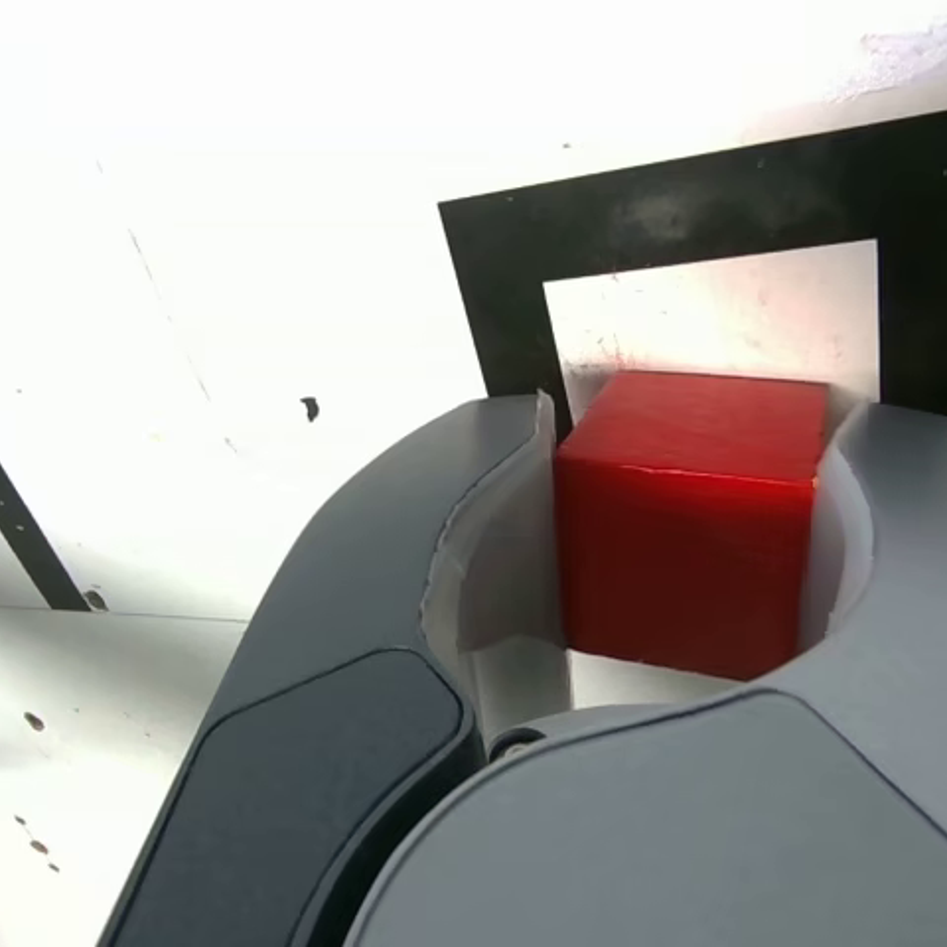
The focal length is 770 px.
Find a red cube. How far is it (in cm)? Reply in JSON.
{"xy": [685, 472], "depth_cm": 11.7}
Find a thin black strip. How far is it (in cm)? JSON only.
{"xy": [20, 523], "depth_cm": 24.9}
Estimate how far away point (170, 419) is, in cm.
20.3
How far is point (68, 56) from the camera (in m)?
0.159
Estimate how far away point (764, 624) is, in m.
0.121
